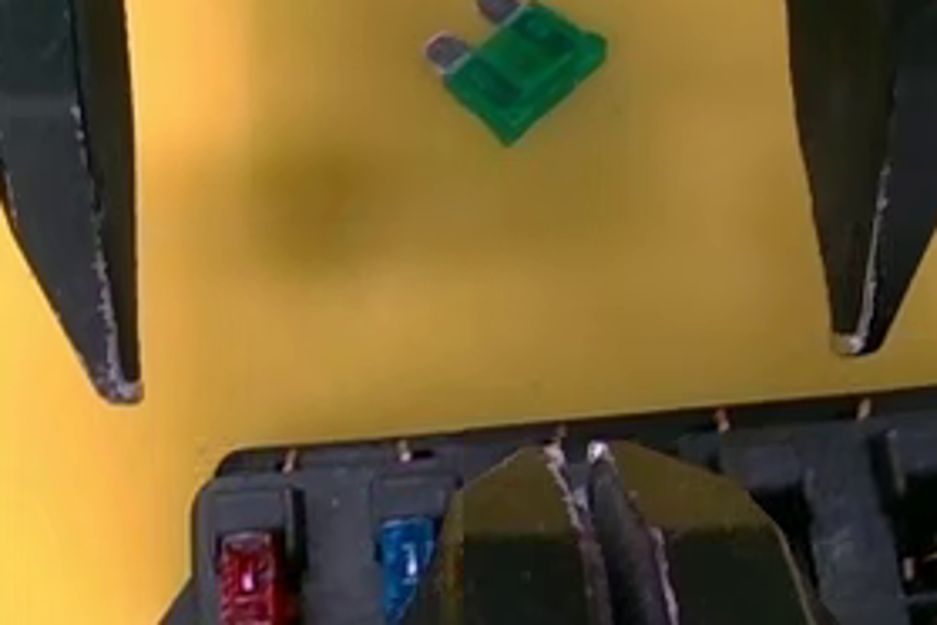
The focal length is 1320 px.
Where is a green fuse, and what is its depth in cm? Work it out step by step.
Position in the image: (522, 68)
Endpoints: (462, 106), (557, 11)
Apparent size = √((557 − 462)² + (106 − 11)²) = 134 px
Actual size ≈ 1.8 cm
Depth = focal length × actual size ÷ apparent size = 1320 × 1.8 ÷ 134 = 17.7 cm
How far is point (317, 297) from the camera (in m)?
0.161
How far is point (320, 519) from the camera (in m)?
0.126
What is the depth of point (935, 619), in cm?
12.3
